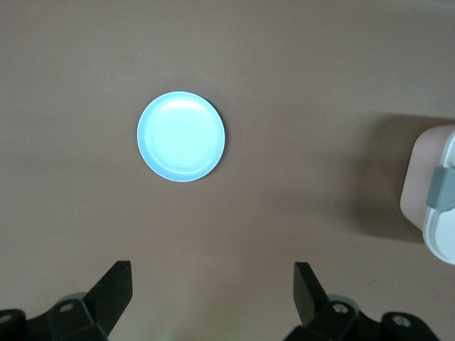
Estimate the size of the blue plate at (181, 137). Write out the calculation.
True size ≈ 18.6 cm
Endpoints: (181, 91), (181, 181)
Size in pixels = 181 - 91 = 90 px
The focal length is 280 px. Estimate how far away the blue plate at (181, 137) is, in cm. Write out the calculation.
Depth = focal length × true size / size in pixels = 280 × 18.6 / 90 = 57.9 cm
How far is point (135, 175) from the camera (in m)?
0.613
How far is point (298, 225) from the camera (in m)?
0.599
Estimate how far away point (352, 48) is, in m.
0.521
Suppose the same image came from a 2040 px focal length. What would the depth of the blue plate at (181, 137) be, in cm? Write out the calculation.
Depth = focal length × true size / size in pixels = 2040 × 18.6 / 90 = 421.6 cm
